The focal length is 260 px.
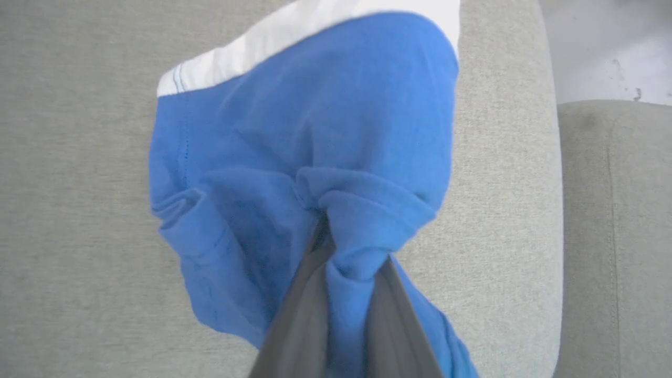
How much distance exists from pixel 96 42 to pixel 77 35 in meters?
0.01

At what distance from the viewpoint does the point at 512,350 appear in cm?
18.9

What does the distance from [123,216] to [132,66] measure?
90 millimetres

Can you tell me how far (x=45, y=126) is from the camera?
14.0 cm

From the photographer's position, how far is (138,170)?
5.83 inches

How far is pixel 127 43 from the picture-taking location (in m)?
0.15

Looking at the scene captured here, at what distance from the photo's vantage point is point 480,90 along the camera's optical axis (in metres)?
0.20

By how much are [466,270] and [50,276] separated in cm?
25.8

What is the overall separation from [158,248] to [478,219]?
0.697ft

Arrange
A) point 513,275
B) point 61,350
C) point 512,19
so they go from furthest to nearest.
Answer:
point 512,19
point 513,275
point 61,350

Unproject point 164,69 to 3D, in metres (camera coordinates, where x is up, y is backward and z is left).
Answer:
(0.073, -0.156, 0.106)

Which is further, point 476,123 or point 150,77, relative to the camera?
point 476,123

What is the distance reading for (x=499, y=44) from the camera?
212 mm

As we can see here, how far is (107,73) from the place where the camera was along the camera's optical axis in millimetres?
149

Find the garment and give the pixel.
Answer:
(315, 131)

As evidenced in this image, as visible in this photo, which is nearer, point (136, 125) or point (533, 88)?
point (136, 125)

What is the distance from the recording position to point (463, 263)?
0.19 metres

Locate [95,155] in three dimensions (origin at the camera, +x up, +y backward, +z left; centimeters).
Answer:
(1.9, -14.4, 13.8)
